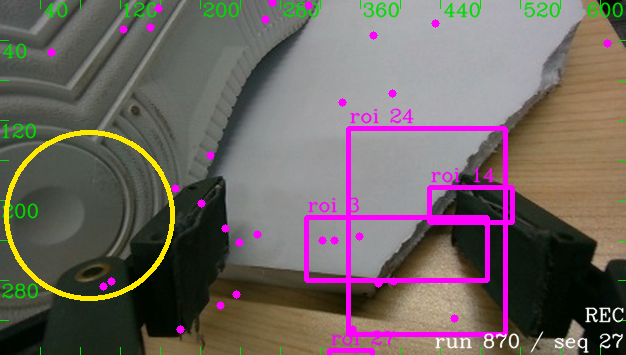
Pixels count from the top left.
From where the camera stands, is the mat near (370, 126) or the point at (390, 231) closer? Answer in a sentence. Of the mat near (370, 126) and the point at (390, 231), the one in front from the camera's view is the point at (390, 231).
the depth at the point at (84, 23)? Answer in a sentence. The range from the camera to the point at (84, 23) is 88 mm.
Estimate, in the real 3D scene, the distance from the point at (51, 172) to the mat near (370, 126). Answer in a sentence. The distance separating the point at (51, 172) and the mat near (370, 126) is roughly 104 mm.
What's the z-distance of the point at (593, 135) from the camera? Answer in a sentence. The estimated depth of the point at (593, 135) from the camera is 113 mm.
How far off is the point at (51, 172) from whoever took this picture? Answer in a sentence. The picture puts the point at (51, 172) at a depth of 85 mm.
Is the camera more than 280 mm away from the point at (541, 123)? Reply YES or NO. NO
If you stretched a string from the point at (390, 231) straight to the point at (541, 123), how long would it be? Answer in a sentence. The distance of the point at (390, 231) from the point at (541, 123) is about 76 mm.
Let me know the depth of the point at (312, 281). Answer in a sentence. The point at (312, 281) lies at roughly 110 mm from the camera.
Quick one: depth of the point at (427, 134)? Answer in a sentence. The range from the camera to the point at (427, 134) is 117 mm.
